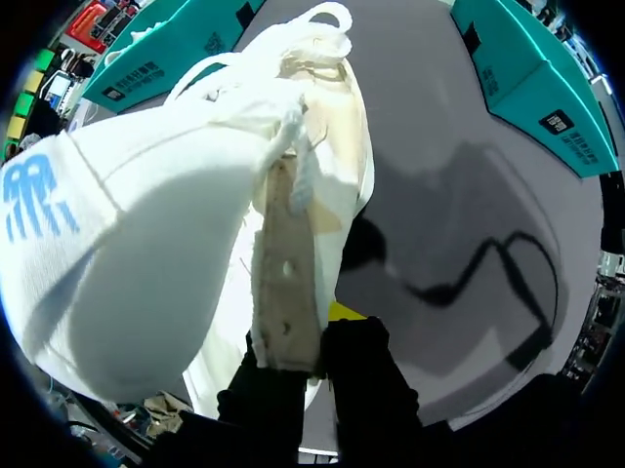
**Question:** Is the spot at pixel column 460, row 211 out past 30 cm from the camera?
Options: Yes | No
**Answer:** No

**Question:** How far apart are the spot at pixel column 402, row 315 and the spot at pixel column 487, row 177 in real space, point to point?
Options: 19 cm | 52 cm | 12 cm | 32 cm
**Answer:** 19 cm

**Question:** Camera distance of the spot at pixel column 388, row 95?
Options: 42 cm | 20 cm
**Answer:** 20 cm

**Question:** Using depth, how far is the spot at pixel column 418, row 130 from the spot at pixel column 419, row 281?
Options: 17 cm | 177 cm | 37 cm | 81 cm
**Answer:** 17 cm

**Question:** Please give distance of the spot at pixel column 460, row 211 from the spot at pixel column 380, row 163.
Options: 11 cm | 17 cm
**Answer:** 11 cm

